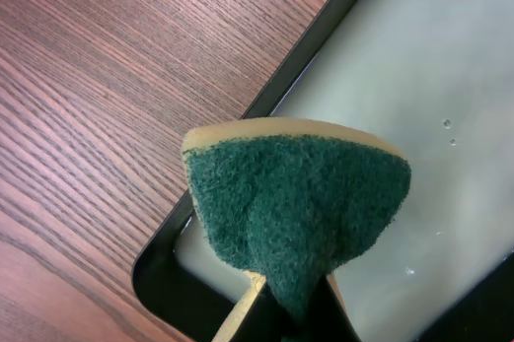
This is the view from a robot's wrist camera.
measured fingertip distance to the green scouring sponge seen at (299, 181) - 40 millimetres.
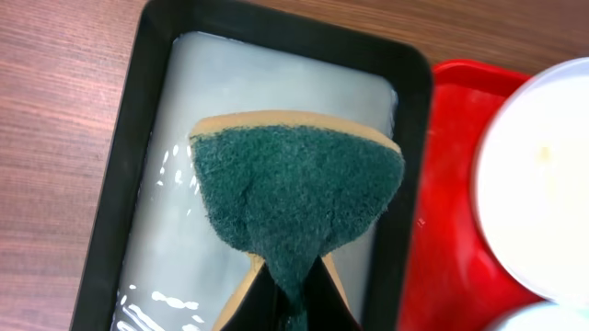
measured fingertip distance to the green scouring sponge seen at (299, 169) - 39 millimetres.
